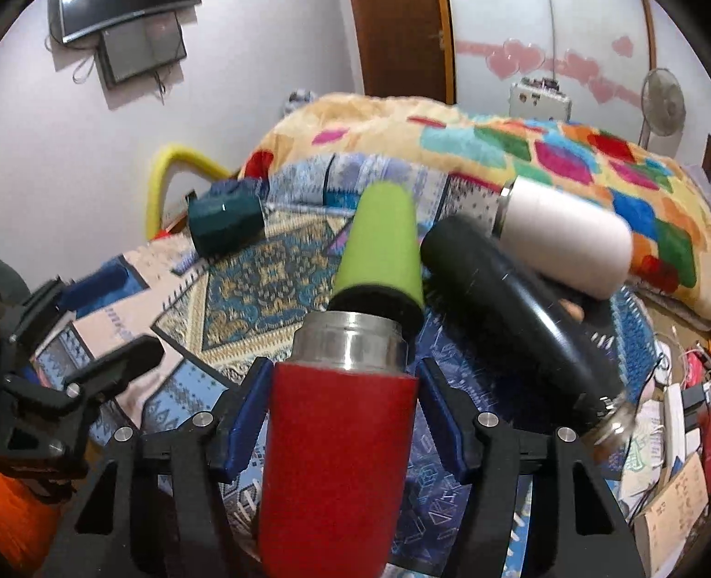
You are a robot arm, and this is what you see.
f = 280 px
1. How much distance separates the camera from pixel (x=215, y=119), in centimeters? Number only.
115.9
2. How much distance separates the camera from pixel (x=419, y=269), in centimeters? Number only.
20.3
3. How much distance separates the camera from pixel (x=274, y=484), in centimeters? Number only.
8.3
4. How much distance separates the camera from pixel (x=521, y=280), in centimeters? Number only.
15.9
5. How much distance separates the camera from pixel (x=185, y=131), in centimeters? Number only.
103.1
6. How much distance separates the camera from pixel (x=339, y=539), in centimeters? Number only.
7.2
